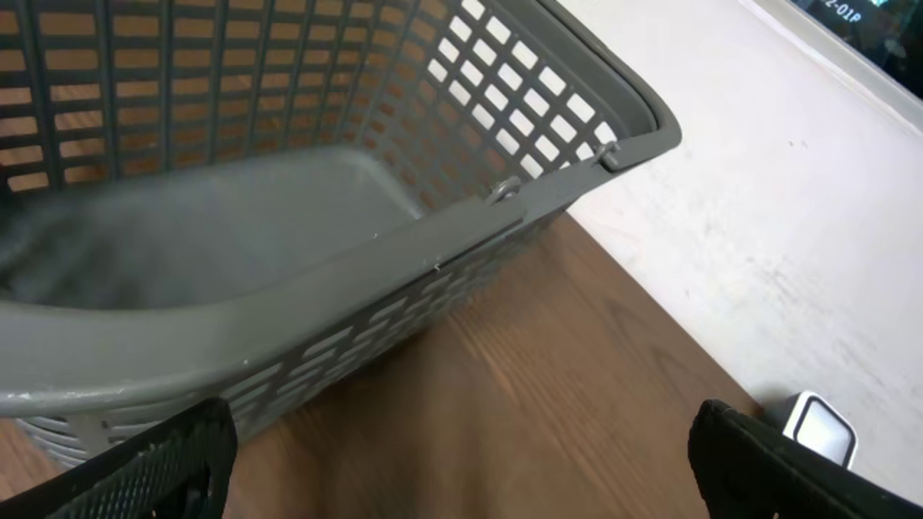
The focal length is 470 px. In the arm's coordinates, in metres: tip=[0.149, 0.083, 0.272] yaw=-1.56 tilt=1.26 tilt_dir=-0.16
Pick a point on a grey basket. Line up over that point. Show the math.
Grey basket: pixel (472, 91)
Going straight down, the gripper lands: below the image
Gap right in the image ≈ 0.059 m
Gap up in the image ≈ 0.375 m
Image right, in the arm's axes = (cos(yaw), sin(yaw)) = (cos(-1.56), sin(-1.56)) = (0.011, -1.000)
Image up, in the arm's axes = (-sin(yaw), cos(yaw)) = (1.000, 0.011)
Move = gap right × image right + gap up × image up = 0.059 × (0.011, -1.000) + 0.375 × (1.000, 0.011) = (0.376, -0.055) m
Goal = tip + move = (0.149, 0.083) + (0.376, -0.055) = (0.525, 0.028) m
Length of the move = √(0.376² + (-0.055)²) = 0.380 m
Lined up before moving (within 0.02 m)? 0.380 ≥ 0.02, so no
